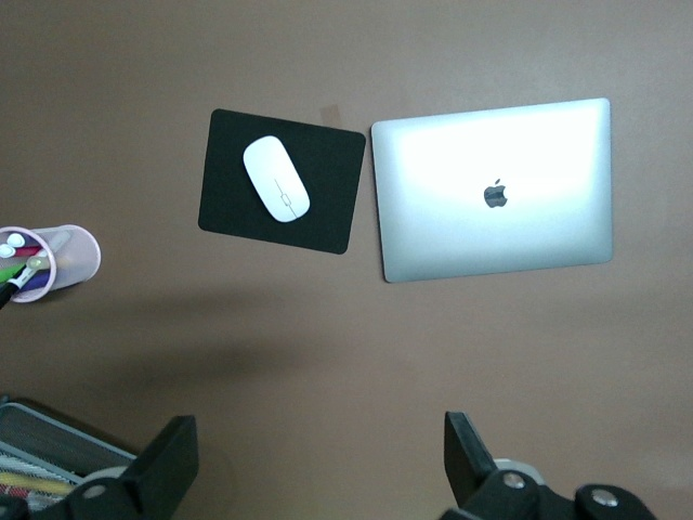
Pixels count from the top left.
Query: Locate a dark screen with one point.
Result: no dark screen visible
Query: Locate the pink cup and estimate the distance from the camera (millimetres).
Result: 54,260, 496 mm
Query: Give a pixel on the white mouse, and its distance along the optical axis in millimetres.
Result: 277,180, 533 mm
